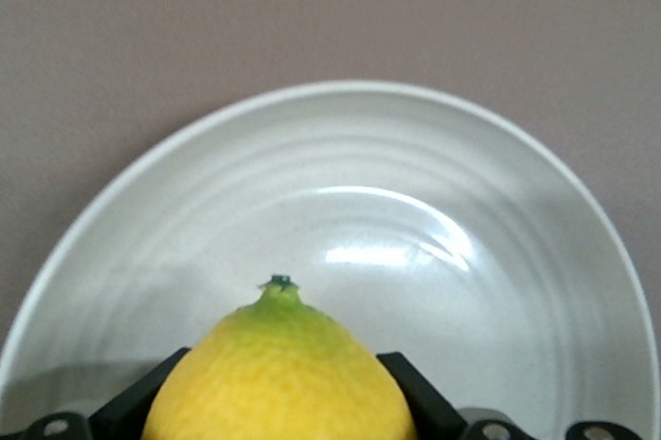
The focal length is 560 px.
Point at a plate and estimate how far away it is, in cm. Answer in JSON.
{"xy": [419, 217], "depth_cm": 17.6}
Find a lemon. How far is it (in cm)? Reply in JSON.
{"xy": [280, 414], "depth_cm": 9.9}
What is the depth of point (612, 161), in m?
0.211
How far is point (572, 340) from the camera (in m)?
0.184
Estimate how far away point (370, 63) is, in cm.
18.7
